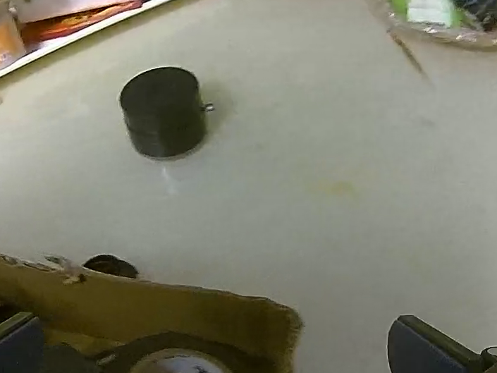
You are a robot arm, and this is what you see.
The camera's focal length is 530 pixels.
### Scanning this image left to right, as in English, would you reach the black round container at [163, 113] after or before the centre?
before

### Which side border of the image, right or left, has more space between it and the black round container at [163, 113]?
right

